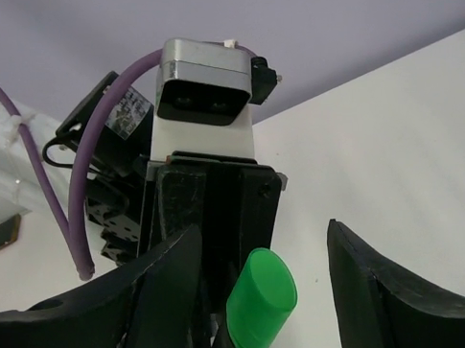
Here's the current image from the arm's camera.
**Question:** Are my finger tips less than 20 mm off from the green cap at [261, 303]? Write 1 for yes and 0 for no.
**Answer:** 0

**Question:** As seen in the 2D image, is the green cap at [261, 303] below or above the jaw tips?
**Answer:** below

